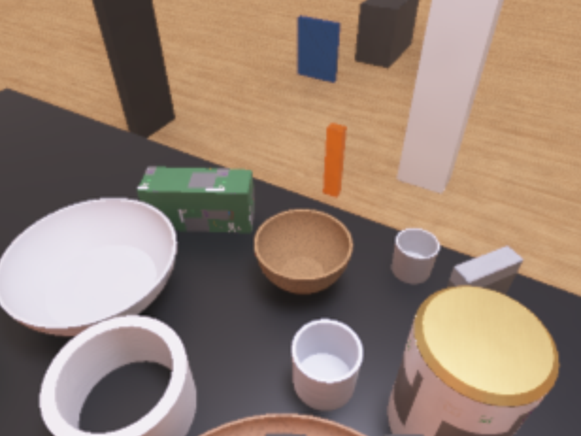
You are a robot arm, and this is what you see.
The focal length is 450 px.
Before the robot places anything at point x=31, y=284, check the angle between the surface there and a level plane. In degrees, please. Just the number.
50
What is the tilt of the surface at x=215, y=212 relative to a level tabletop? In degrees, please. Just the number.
90
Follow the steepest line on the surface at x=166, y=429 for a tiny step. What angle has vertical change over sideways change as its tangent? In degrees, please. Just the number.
89
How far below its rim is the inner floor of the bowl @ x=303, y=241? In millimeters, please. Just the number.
41
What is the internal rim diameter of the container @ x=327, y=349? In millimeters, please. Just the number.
44
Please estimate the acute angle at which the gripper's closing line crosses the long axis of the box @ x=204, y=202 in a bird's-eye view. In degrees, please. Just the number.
4
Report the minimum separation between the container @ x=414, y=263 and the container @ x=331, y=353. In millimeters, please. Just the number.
99
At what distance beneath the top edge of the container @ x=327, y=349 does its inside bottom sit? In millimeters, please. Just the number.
42
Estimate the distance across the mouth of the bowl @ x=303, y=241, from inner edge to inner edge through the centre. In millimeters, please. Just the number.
80
